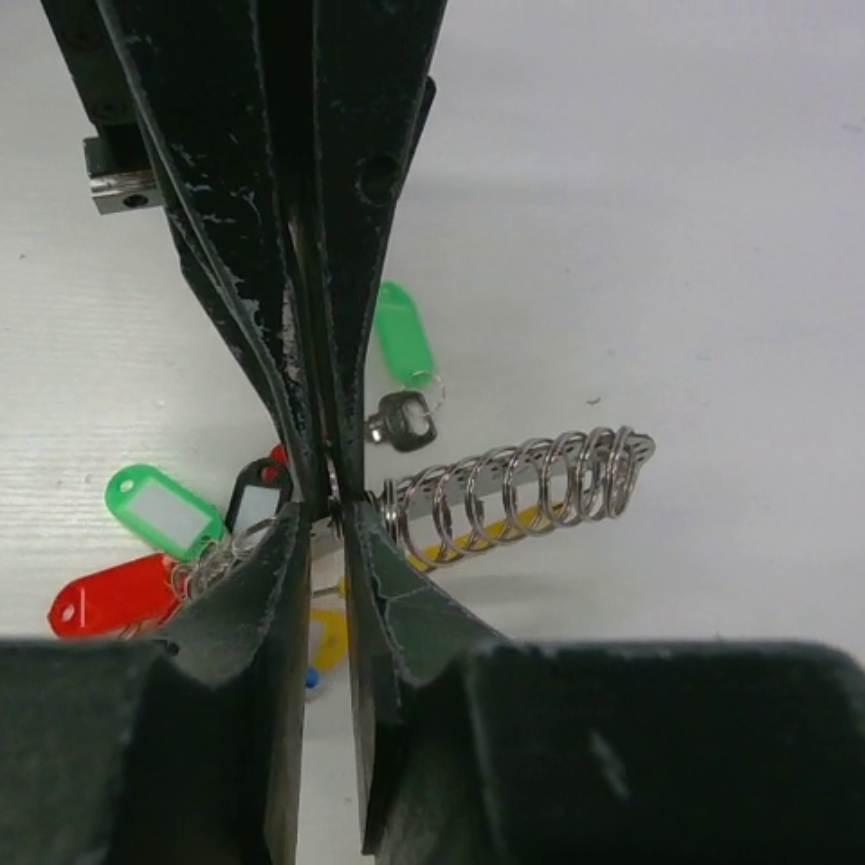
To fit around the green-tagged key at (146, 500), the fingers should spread 2.2 cm.
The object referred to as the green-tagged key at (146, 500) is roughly 4.3 cm long.
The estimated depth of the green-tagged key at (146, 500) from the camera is 25.1 cm.
